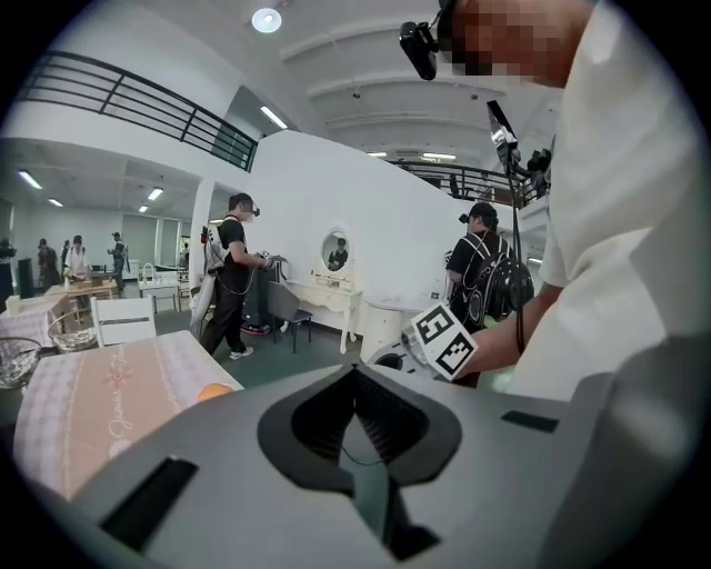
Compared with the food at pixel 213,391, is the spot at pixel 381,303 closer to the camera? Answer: No
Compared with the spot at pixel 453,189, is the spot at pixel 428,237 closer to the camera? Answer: Yes
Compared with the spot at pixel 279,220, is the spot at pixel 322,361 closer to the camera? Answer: Yes
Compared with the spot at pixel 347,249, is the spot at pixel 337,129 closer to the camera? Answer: No
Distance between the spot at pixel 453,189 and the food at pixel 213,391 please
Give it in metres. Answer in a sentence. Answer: Taking depth into account, the spot at pixel 453,189 and the food at pixel 213,391 are 5.04 metres apart.
